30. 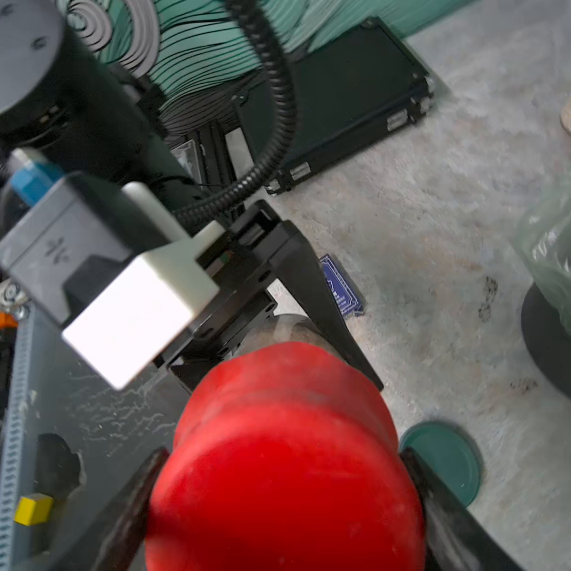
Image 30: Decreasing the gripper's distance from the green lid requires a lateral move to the right.
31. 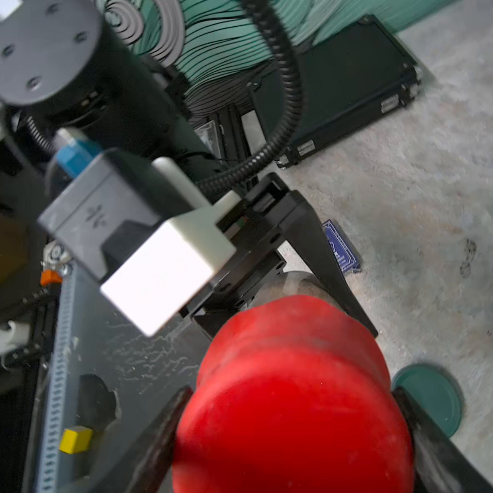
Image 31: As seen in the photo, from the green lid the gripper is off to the left.
